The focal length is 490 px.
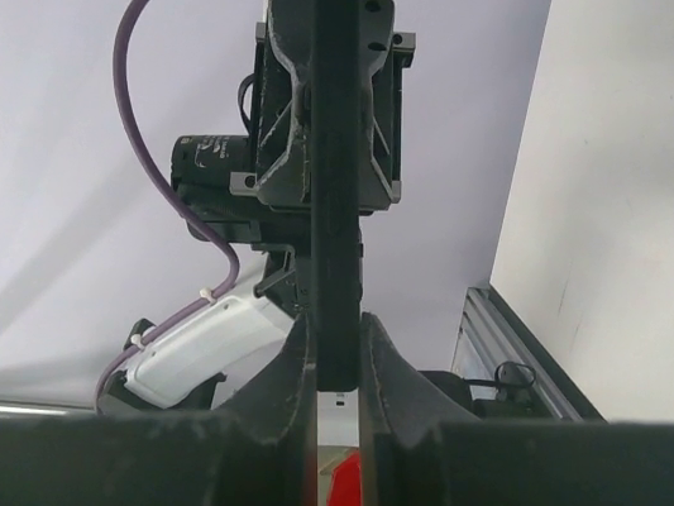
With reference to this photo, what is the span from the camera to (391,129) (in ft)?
0.709

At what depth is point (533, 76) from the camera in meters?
0.641

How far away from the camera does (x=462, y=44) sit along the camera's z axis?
629mm

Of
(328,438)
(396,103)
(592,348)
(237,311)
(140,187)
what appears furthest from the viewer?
(140,187)

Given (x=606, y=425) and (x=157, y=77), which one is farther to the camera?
(x=157, y=77)

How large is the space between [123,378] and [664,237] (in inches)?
17.44

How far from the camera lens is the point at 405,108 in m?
0.665

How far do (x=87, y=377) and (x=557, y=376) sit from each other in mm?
770

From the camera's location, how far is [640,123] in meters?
0.403

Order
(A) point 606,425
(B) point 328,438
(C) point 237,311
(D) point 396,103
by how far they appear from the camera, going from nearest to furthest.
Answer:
1. (A) point 606,425
2. (D) point 396,103
3. (C) point 237,311
4. (B) point 328,438

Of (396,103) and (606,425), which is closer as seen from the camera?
(606,425)

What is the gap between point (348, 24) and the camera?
0.373 feet

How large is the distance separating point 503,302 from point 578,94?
281 mm

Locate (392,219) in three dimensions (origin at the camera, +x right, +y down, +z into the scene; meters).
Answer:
(0.083, -0.050, 0.735)

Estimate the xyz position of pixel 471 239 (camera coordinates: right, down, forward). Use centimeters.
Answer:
(20.5, -2.0, 74.9)

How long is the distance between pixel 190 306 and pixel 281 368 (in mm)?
324

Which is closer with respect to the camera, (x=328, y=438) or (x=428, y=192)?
(x=328, y=438)

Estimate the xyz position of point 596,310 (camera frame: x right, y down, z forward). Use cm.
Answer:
(23.5, 5.2, 43.8)

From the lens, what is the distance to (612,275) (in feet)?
1.370

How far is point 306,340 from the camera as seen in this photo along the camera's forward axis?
0.116 meters

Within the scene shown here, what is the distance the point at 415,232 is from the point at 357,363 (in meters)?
0.637

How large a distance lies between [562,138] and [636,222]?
0.576ft

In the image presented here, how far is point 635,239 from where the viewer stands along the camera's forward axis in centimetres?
39.4
